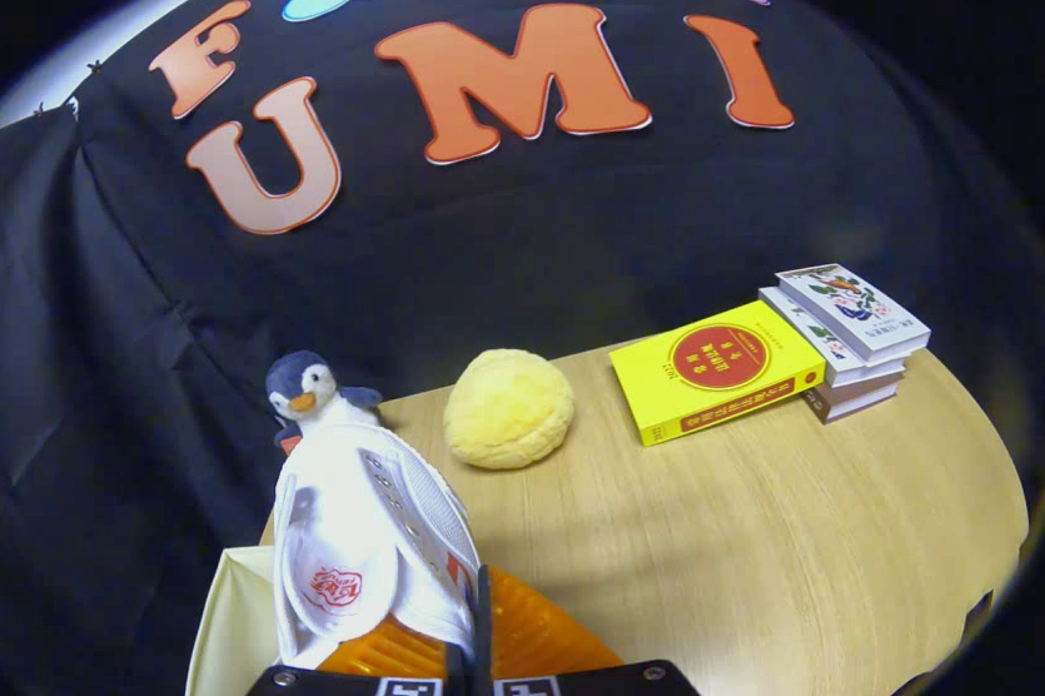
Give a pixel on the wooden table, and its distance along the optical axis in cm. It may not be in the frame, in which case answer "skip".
[779, 561], 28 centimetres
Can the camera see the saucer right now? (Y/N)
N
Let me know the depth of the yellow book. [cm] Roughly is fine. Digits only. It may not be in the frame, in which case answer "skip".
44
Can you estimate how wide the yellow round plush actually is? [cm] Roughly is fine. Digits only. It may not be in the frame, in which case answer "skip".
15
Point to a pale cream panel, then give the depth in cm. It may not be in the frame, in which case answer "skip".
[223, 661], 25 centimetres
